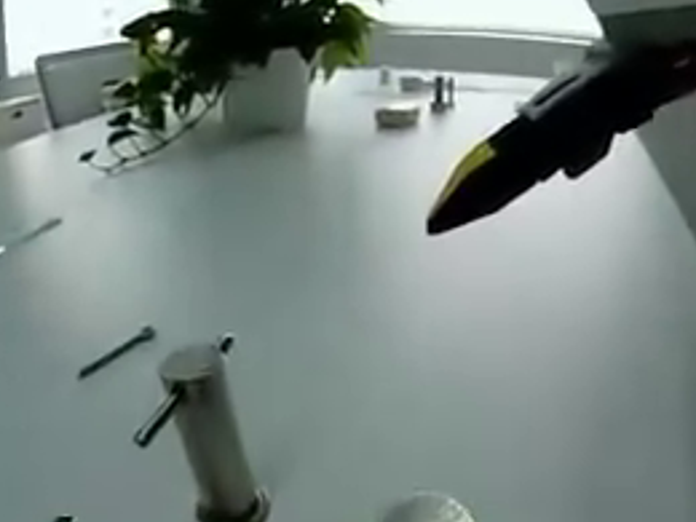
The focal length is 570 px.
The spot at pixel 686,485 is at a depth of 0.174 m.
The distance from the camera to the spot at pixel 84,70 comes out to 1.537 m.
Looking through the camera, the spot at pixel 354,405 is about 0.238 m away.
